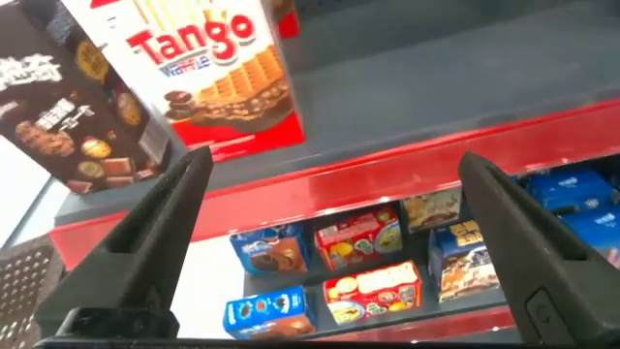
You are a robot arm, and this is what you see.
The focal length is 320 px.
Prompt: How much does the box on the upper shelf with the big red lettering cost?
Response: I can't tell, because no price for it can be read in the photo.

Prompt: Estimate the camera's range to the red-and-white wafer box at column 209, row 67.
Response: I'd say 8.0 in.

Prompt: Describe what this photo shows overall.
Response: The photo looks at dark store shelves with red front edges, stocked with colorful snack boxes. Larger packages stand on the upper shelf, while smaller blue, red and brown boxes sit on the lower one. Two dark gripper fingers reach in from the bottom of the view.

